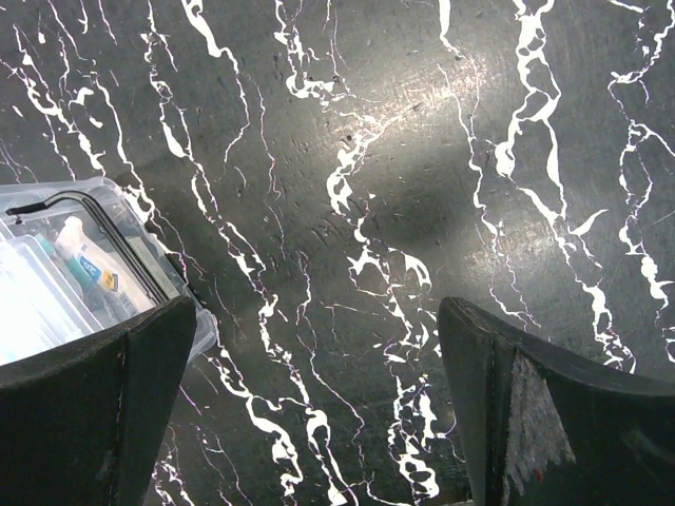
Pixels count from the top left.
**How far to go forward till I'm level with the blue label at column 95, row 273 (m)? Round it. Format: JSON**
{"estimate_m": 0.06}

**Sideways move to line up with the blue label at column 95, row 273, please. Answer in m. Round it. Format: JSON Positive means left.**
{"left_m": 0.13}

